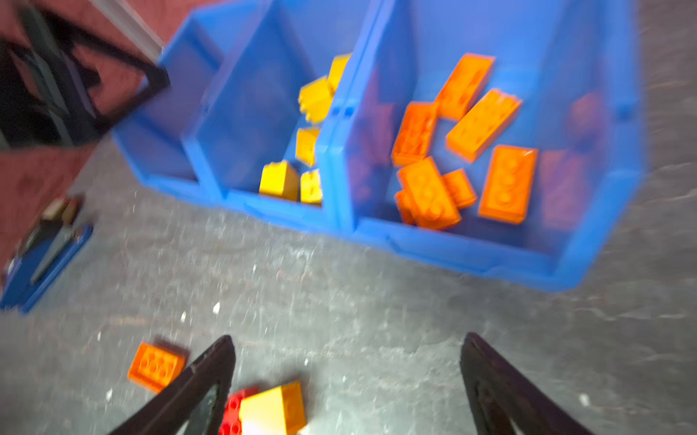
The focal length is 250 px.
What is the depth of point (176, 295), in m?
0.31
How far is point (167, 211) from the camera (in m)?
0.38
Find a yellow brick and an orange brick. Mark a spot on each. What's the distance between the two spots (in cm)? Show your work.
Yellow brick: pixel (272, 413), depth ~ 18.9 cm
Orange brick: pixel (504, 201), depth ~ 20.6 cm
Offset in the image plane ~ 24.5 cm
Depth offset = 20.6 - 18.9 = 1.7 cm
Distance = sqrt(offset in the image plane**2 + depth offset**2) = sqrt(24.5**2 + 1.7**2) = 24.6 cm
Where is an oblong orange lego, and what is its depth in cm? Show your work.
Pixel: (412, 144)
Edge pixels: (399, 130), (431, 139)
Apparent span = sqrt((431 - 399)**2 + (139 - 130)**2) = 33 px
True span ~ 3.4 cm
Distance = focal length * true span / apparent span = 250 * 3.4 / 33 = 25.8 cm
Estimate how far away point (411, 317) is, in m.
0.21
